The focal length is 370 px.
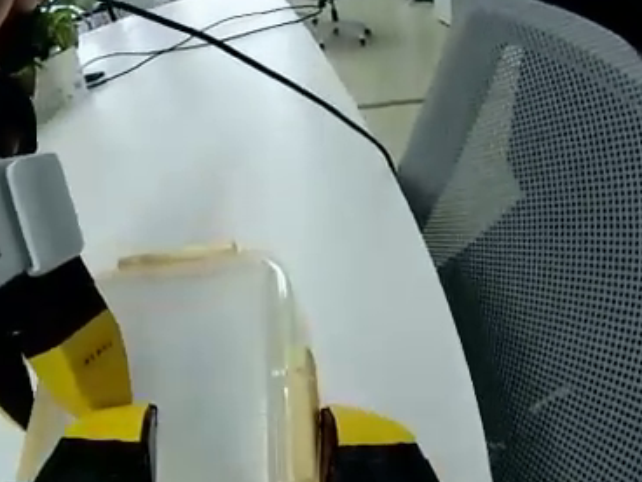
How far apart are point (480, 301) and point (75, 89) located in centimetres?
74.5

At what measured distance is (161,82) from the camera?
54.5cm

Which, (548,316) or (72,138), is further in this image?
(72,138)

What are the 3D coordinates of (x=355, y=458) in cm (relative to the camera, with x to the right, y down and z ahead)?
(1.1, 5.2, 7.8)

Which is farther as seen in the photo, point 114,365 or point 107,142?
point 107,142

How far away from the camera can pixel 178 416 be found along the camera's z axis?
18.0 cm

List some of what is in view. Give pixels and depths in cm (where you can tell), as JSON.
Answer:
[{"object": "black cable", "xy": [264, 68]}, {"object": "grey mesh chair", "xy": [595, 296]}, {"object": "white table", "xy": [211, 140], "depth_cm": 37.8}, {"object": "clear plastic container", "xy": [211, 348]}]

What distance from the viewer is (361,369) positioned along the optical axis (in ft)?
0.648

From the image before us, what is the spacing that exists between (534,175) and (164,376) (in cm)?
25.2

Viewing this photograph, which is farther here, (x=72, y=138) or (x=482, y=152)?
(x=72, y=138)

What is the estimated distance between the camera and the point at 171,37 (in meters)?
0.784

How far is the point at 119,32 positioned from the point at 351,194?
1314 mm

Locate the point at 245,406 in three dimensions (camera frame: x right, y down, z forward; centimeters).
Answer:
(-3.8, 9.0, 18.4)

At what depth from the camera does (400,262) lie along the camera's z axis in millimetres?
247

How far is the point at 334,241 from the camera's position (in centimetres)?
26.4

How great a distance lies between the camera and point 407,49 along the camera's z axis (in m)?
2.637

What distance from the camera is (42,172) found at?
0.077 metres

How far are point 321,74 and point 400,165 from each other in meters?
0.243
